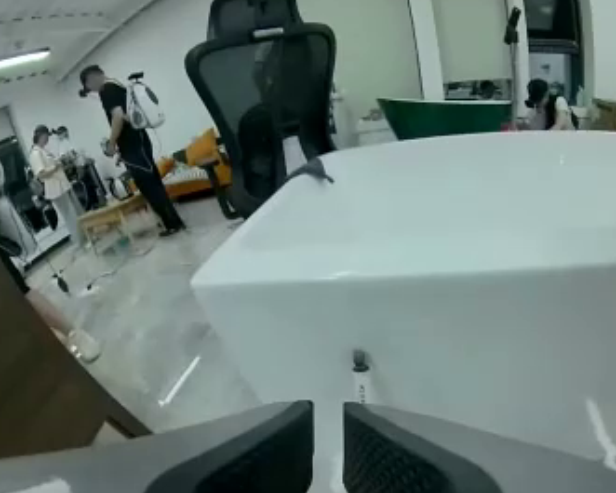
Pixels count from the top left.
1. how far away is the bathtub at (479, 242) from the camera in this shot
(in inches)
10.6 in
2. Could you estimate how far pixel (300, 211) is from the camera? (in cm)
62.9 cm
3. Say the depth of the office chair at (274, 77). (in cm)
85.5 cm
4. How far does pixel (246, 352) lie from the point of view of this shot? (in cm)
39.7 cm
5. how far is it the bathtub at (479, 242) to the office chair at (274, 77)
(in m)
0.860 m
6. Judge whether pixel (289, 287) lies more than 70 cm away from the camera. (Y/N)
N
